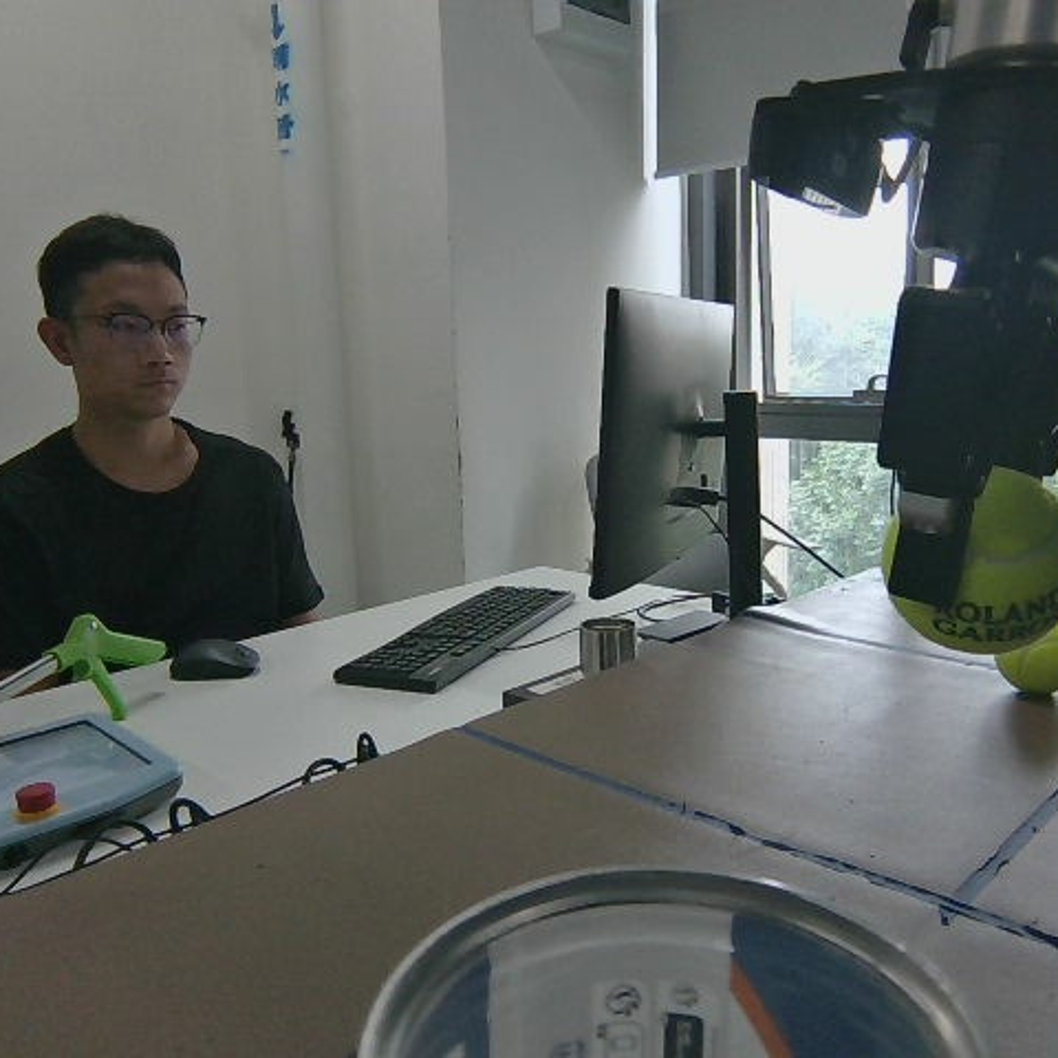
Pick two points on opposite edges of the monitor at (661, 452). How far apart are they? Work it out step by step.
Physical size ~ 31.7 cm
Opposite edges: (658, 571), (666, 296)
Size in the image = sqrt((666 - 658)**2 + (571 - 296)**2) = 275 px
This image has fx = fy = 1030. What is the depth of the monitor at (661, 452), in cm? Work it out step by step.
Distance = focal length * physical size / size in the image = 1030 * 31.7 / 275 = 118.7 cm
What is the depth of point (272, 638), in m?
1.455
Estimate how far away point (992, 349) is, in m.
0.306
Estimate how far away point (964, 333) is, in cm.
30.8
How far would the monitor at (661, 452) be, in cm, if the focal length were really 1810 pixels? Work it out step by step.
Distance = focal length * physical size / size in the image = 1810 * 31.7 / 275 = 208.6 cm
